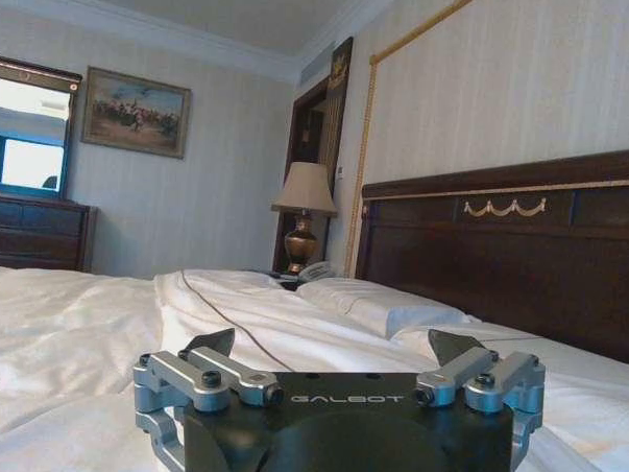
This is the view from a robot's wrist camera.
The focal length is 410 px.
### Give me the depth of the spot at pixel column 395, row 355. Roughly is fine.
61cm

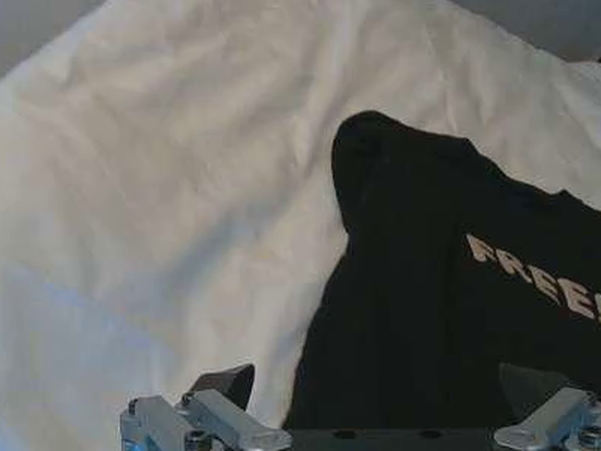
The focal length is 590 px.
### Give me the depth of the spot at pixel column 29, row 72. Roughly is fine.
51cm

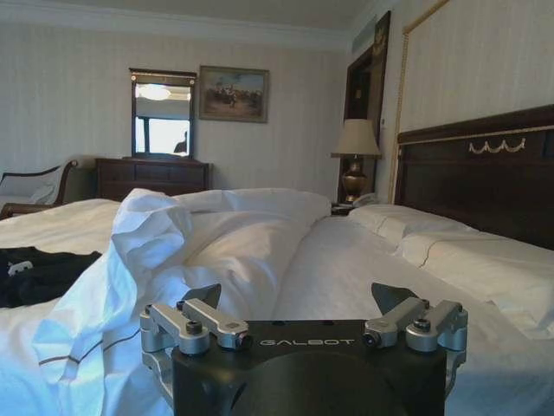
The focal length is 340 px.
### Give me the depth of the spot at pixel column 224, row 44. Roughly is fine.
390cm

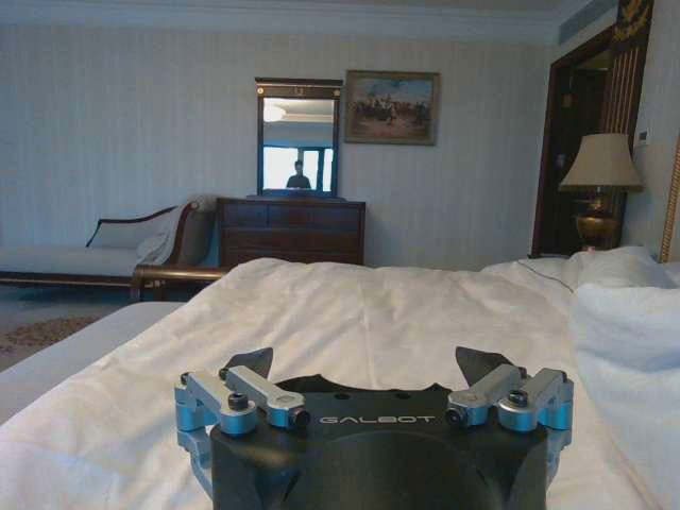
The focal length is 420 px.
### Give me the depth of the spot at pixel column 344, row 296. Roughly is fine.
120cm

